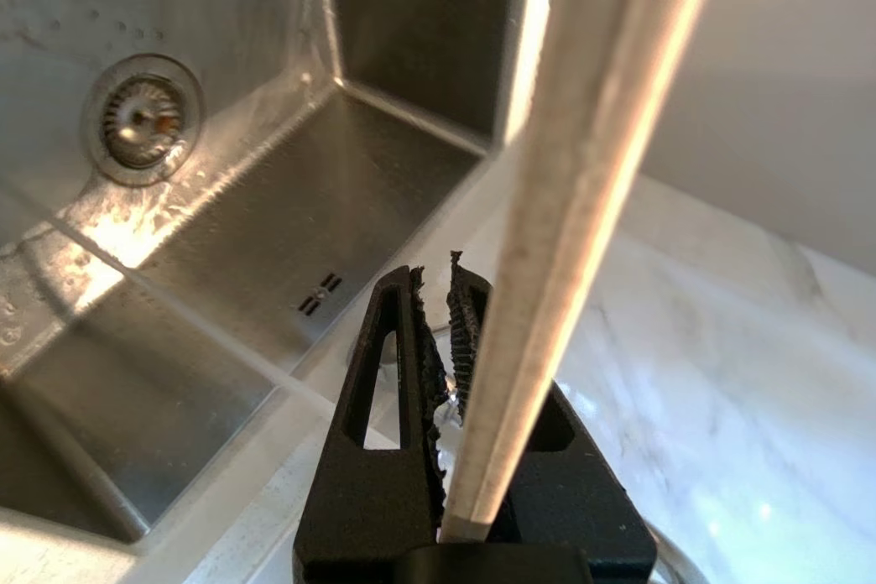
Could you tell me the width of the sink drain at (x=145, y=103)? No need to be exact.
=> 10 cm.
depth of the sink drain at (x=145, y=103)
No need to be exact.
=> 45 cm.
